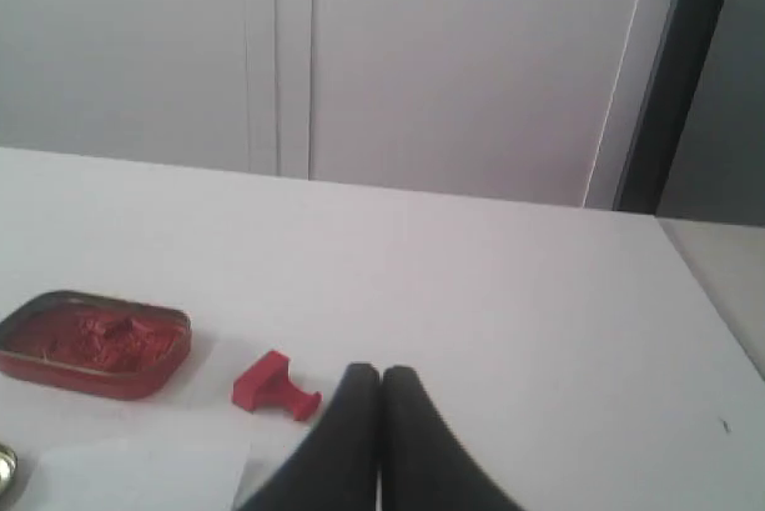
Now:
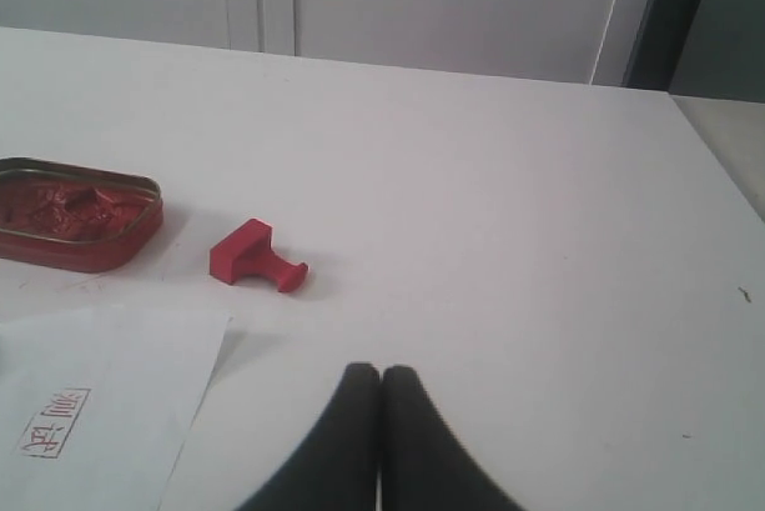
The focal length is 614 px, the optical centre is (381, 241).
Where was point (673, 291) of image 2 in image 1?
[658, 422]
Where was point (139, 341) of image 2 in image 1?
[167, 470]
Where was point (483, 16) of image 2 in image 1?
[483, 139]
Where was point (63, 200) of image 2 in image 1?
[102, 329]
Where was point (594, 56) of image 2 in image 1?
[587, 175]
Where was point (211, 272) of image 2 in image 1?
[233, 401]
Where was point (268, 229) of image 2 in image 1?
[287, 360]
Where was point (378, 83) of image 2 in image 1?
[387, 207]
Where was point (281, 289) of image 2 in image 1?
[297, 418]
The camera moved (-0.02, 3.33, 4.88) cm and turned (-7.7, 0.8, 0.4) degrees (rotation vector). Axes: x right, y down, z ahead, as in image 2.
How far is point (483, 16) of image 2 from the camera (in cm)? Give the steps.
Match in image 1: (483, 139)
Lens distortion: small
Without the rotation = (483, 139) rotated by (7.7, -0.8, -0.4) degrees = (476, 51)
Shift in y = 51 - 16 = 35 px
Pixels from centre = 51 - 241 = -190 px
Depth = (focal length * move down - pixels from centre * move ahead) / shift = (614 * 3.33 - (-190) * 4.88) / 35 = (2044.62 - (-927.2)) / 35 = 2971.82 / 35 = 84.9 cm
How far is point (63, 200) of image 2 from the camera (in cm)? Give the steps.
Match in image 1: (102, 329)
Lens distortion: small
Without the rotation = (102, 329) rotated by (7.7, -0.8, -0.4) degrees = (95, 248)
Shift in y = 248 - 200 = 48 px
Pixels from centre = 248 - 241 = 7 px
Depth = (focal length * move down - pixels from centre * move ahead) / shift = (614 * 3.33 - 7 * 4.88) / 48 = (2044.62 - 34.16) / 48 = 2010.46 / 48 = 41.9 cm
